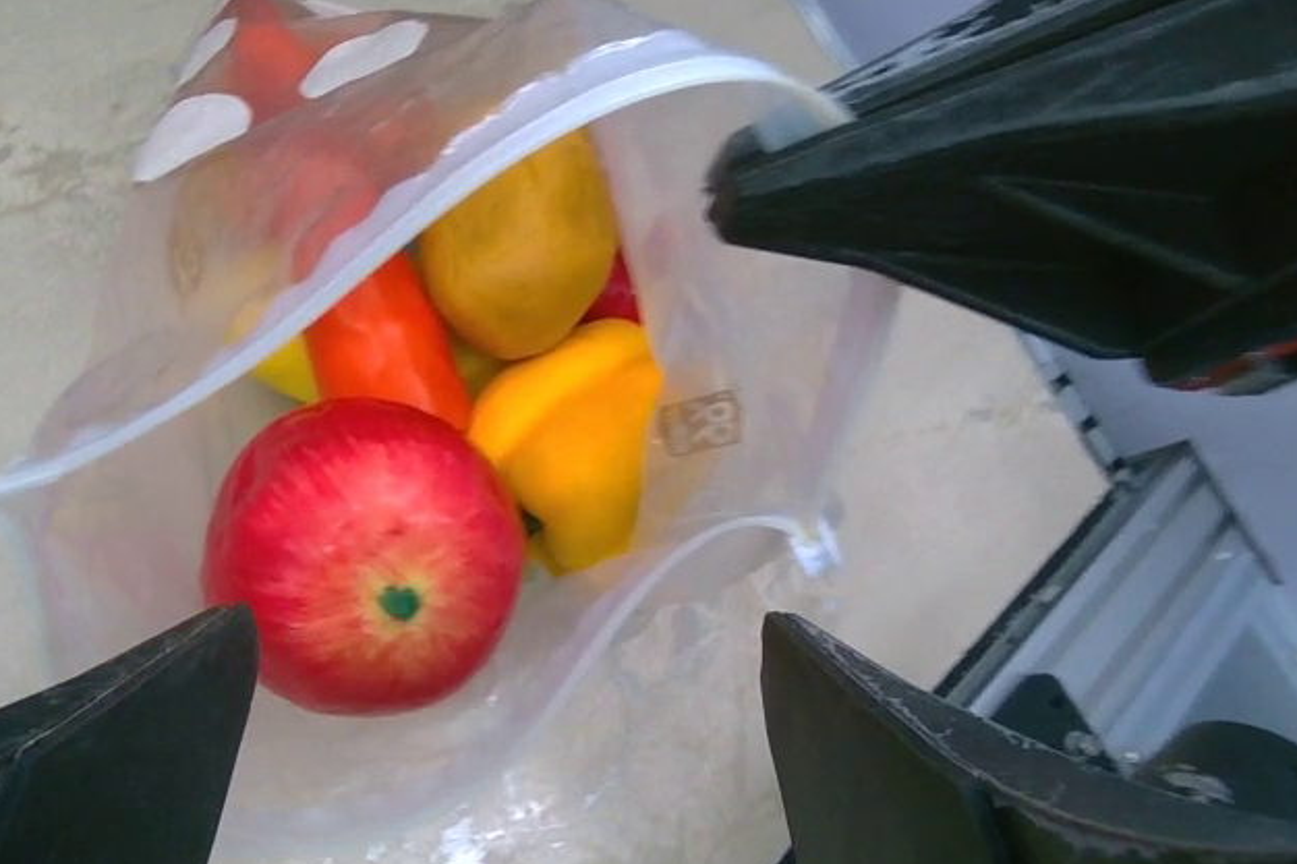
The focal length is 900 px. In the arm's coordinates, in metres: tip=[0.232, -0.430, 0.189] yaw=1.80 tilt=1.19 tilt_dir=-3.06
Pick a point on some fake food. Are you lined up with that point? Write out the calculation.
Fake food: pixel (365, 550)
Going straight down, the gripper lands at: (423, 666)
Offset right in the picture ≈ -0.016 m
Offset up in the picture ≈ 0.023 m
Picture right, in the arm's axes = (cos(yaw), sin(yaw)) = (cos(1.80), sin(1.80)) = (-0.227, 0.974)
Picture up, in the arm's axes = (-sin(yaw), cos(yaw)) = (-0.974, -0.227)
Move = offset right × picture right + offset up × picture up = -0.016 × (-0.227, 0.974) + 0.023 × (-0.974, -0.227) = (-0.019, -0.021) m
Goal = tip + move = (0.232, -0.430) + (-0.019, -0.021) = (0.213, -0.451) m
Length of the move = √((-0.019)² + (-0.021)²) = 0.028 m
Lined up (within 0.02 m)? 0.028 ≥ 0.02, so no
